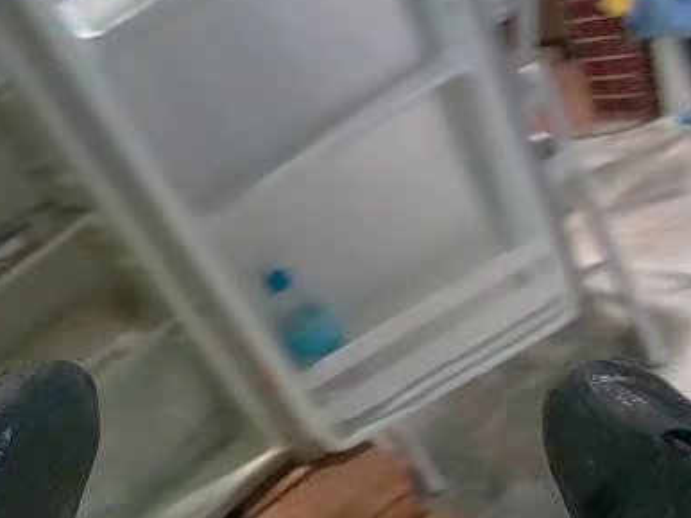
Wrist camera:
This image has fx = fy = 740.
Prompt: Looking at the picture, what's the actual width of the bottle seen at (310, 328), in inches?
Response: 2 in

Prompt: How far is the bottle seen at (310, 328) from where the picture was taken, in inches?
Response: 34 in

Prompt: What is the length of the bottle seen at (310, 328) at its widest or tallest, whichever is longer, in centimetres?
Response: 12 cm

